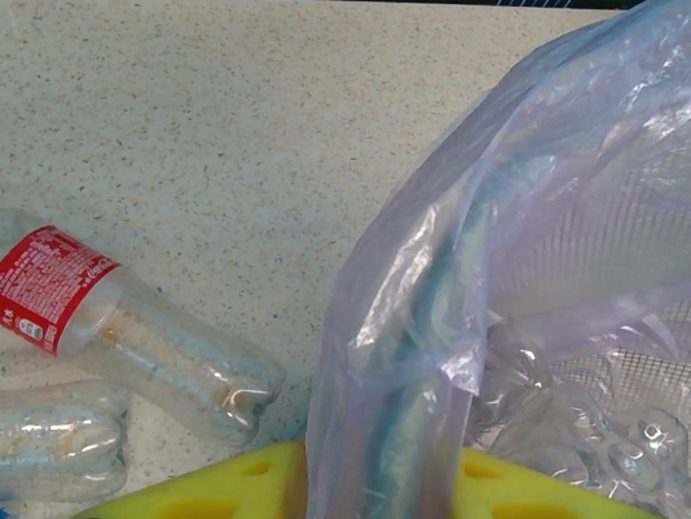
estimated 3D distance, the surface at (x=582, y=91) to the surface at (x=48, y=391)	32.2 cm
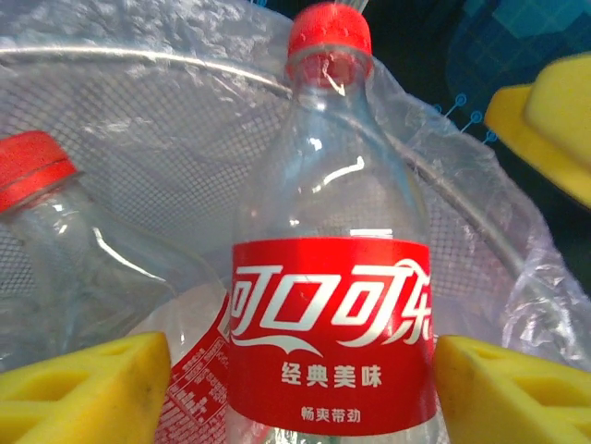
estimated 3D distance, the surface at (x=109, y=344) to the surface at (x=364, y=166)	7.6 cm
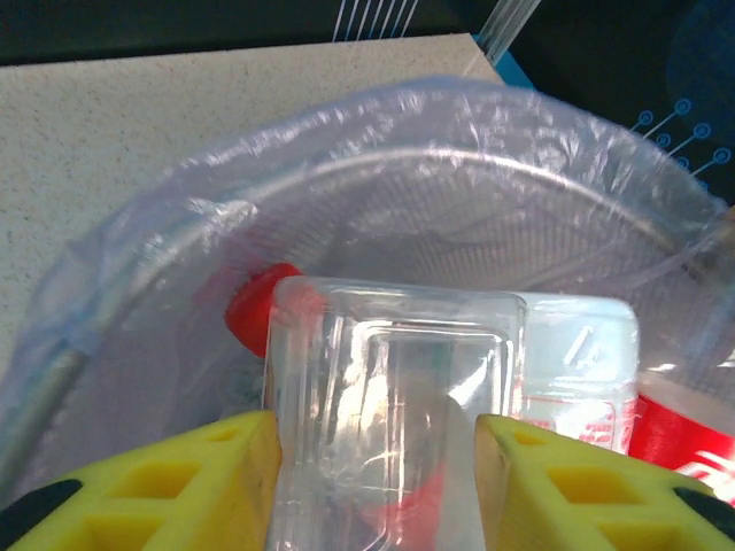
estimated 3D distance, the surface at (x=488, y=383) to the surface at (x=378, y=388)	2.7 cm
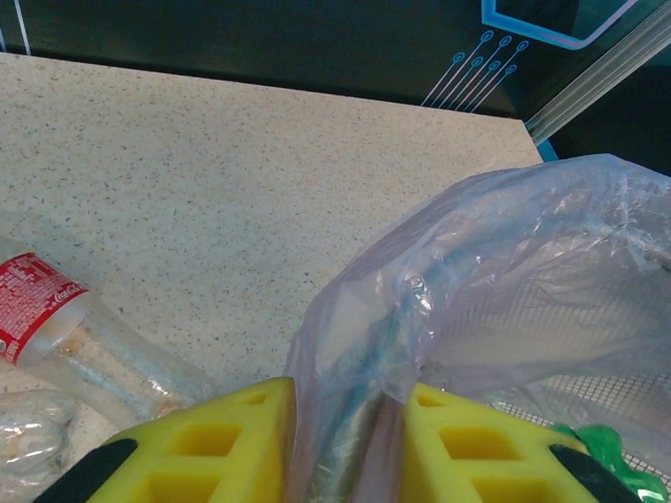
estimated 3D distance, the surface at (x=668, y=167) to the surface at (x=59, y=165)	79.0 cm
